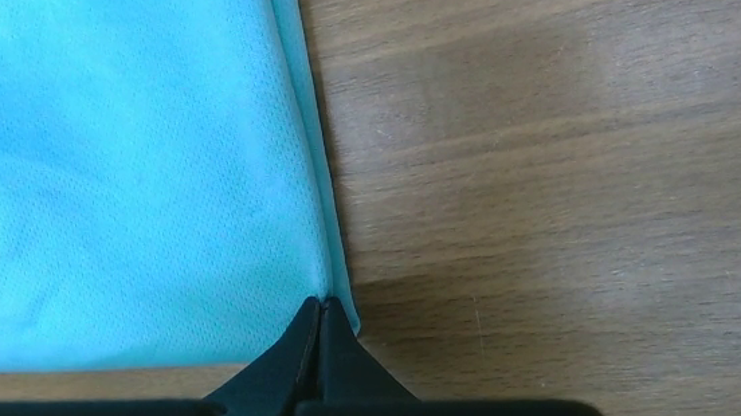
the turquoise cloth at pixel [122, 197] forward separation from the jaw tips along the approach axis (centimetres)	3.5
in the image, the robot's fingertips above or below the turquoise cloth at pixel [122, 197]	below
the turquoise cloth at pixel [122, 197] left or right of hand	left
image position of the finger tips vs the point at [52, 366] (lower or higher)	higher
